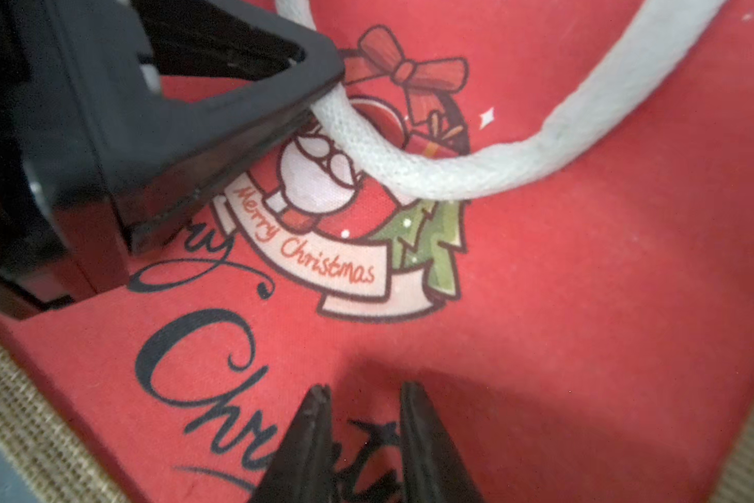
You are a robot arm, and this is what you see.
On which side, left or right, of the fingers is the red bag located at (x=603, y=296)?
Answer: right
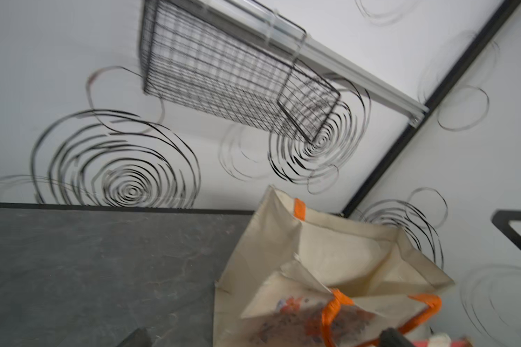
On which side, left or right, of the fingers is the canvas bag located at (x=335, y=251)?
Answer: right
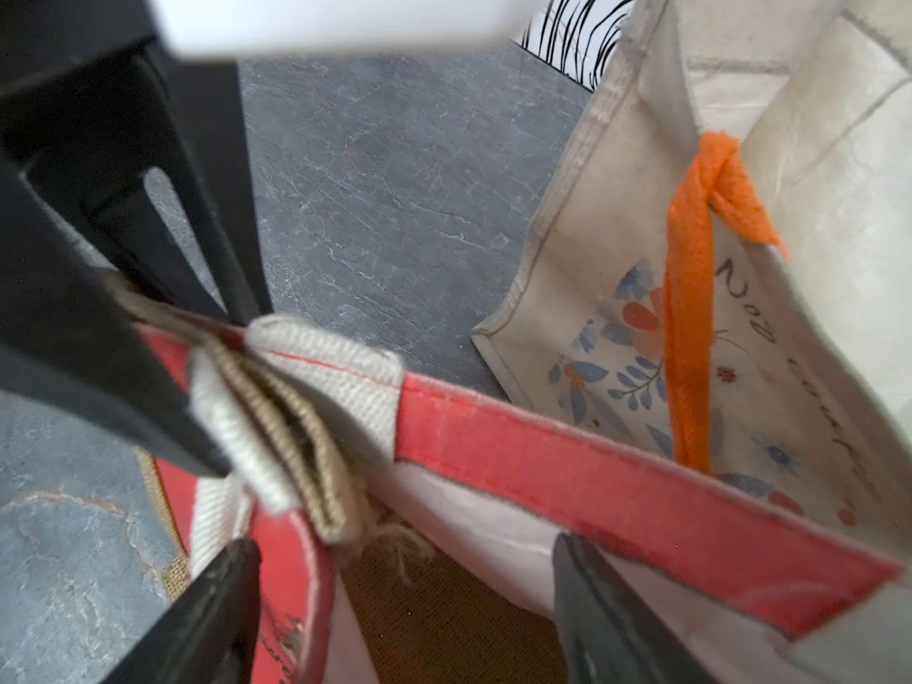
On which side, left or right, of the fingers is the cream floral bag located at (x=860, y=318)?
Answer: right
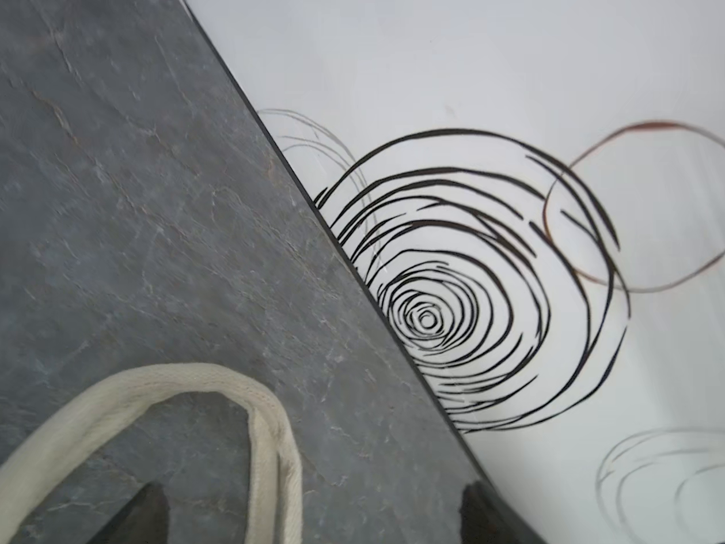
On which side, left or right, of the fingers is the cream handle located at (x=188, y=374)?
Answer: left
